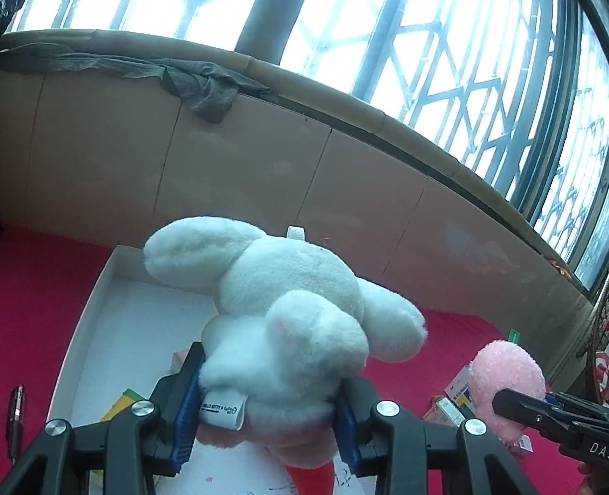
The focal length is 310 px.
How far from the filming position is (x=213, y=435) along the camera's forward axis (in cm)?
7.9

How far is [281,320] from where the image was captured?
0.287 feet

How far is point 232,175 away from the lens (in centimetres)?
37.7

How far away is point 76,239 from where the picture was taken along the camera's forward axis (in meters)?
0.34

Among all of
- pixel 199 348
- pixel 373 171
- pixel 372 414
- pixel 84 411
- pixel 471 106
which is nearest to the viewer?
pixel 372 414

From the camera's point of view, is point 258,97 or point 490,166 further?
point 490,166

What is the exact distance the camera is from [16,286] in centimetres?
21.4

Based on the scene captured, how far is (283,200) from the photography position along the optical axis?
41.6cm

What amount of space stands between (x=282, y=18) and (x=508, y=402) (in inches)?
22.06

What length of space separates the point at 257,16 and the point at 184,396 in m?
0.54

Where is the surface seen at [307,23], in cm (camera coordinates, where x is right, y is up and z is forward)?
(2.3, 44.9, 49.6)

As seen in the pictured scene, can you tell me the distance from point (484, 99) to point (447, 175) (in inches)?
17.19

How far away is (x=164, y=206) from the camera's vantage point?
364 millimetres

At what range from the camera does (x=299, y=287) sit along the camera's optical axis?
0.10 metres

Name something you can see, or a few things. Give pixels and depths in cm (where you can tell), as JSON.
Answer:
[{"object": "red tabletop", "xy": [35, 291], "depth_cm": 22.6}, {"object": "pen", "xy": [16, 413]}, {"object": "white plush rabbit", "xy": [293, 321], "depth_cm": 8.6}, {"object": "white tray", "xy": [89, 311], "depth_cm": 21.2}]

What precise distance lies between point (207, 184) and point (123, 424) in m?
0.35

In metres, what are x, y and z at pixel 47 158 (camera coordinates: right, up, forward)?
(-0.320, 0.125, 0.276)

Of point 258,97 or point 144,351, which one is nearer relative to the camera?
point 144,351
